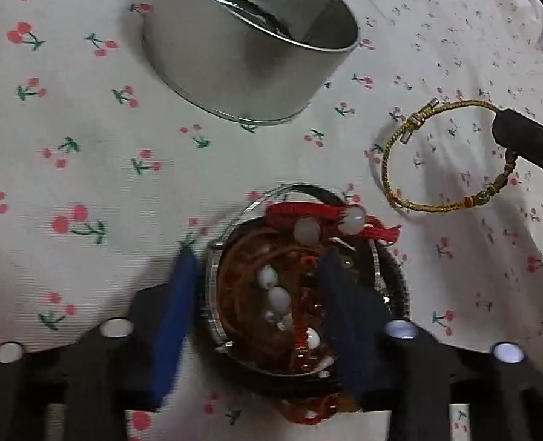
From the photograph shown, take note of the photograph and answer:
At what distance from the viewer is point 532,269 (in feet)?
0.742

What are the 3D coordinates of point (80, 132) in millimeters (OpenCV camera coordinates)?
(-73, -32, 126)

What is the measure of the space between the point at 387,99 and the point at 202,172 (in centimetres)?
14.0

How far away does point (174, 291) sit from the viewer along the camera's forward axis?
99mm

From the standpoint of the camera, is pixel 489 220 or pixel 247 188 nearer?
pixel 247 188

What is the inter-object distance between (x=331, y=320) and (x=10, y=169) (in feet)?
0.388

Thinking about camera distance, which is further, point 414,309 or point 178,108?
point 414,309

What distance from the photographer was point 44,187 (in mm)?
114

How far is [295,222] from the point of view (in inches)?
5.35

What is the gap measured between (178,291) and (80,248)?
4.3 centimetres

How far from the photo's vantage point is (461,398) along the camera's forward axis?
0.073 meters

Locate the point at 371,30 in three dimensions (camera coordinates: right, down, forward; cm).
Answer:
(7.9, -14.2, 25.1)

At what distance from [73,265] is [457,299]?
0.608 ft

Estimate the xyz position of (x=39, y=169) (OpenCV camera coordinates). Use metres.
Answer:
(-0.083, -0.016, 0.115)

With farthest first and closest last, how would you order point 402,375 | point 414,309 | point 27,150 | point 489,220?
point 489,220 > point 414,309 > point 27,150 > point 402,375

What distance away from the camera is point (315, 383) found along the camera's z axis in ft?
0.386

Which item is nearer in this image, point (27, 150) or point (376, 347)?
point (376, 347)

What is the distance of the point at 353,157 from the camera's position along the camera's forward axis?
0.192m

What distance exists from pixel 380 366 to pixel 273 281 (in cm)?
5.8

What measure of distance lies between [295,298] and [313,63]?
0.307ft

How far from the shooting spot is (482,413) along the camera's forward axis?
0.217 ft

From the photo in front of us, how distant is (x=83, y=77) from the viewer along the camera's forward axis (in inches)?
5.21

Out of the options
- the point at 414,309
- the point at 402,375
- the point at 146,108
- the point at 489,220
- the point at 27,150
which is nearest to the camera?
the point at 402,375
